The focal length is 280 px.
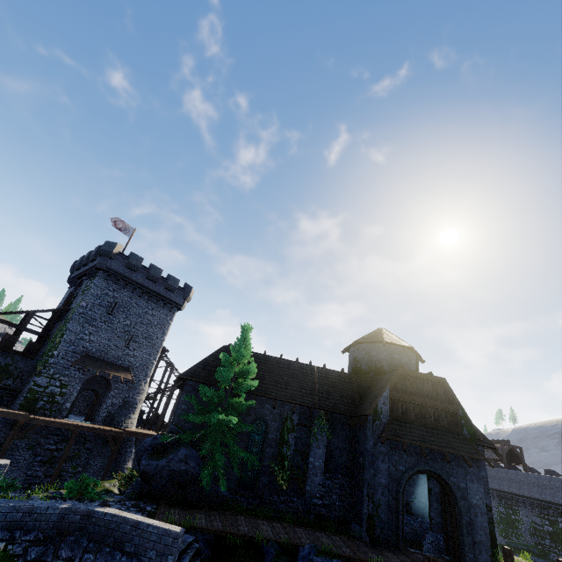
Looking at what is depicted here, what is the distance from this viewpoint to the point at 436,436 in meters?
16.2

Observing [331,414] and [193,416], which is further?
[331,414]

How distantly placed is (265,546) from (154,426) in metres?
32.7

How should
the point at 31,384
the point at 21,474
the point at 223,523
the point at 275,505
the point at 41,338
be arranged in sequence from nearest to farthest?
1. the point at 223,523
2. the point at 275,505
3. the point at 21,474
4. the point at 31,384
5. the point at 41,338

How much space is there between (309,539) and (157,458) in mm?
7947

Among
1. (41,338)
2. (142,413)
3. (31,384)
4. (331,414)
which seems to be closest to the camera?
(331,414)

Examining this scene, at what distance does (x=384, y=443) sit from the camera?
15188 millimetres

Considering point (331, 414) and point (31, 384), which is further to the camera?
point (31, 384)

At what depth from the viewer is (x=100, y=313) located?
95.3 feet

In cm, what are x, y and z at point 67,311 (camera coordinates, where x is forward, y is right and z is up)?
(2881, -2192, -311)

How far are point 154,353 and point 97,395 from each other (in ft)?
21.5

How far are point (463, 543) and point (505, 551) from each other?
2.83 metres

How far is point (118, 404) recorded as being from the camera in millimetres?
28938

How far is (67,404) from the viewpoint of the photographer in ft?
83.8

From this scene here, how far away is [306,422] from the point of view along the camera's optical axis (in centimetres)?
1878

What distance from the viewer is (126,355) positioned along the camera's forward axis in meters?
30.2

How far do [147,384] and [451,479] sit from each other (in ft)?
95.9

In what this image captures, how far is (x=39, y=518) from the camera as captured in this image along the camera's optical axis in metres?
8.18

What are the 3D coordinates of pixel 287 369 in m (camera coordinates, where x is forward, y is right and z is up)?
(21.27, 0.50, -6.68)

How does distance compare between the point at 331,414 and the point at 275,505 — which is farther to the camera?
the point at 331,414

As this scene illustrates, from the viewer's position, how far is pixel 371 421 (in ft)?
54.5

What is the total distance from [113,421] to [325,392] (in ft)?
73.2

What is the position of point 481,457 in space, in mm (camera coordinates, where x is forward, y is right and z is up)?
(15625, 11157, -9839)
